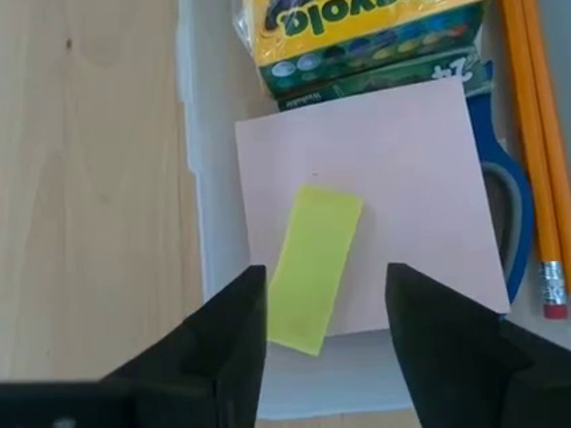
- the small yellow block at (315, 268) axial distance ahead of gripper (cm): 2.1
